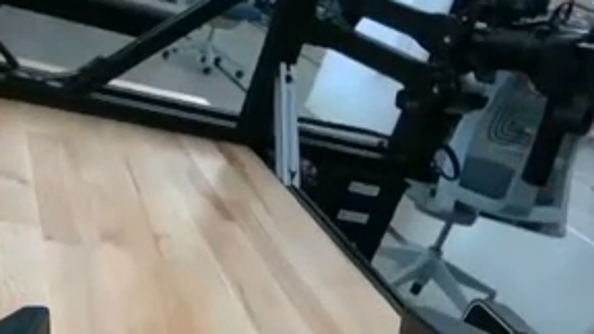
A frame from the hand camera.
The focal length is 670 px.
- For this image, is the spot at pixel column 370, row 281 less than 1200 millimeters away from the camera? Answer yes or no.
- yes
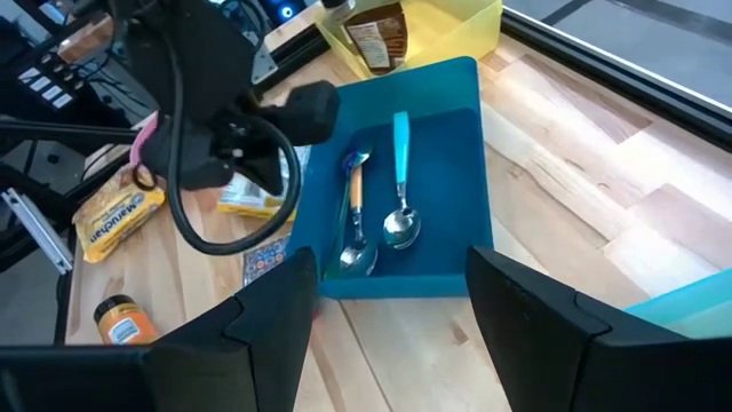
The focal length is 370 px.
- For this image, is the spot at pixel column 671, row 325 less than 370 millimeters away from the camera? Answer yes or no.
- yes
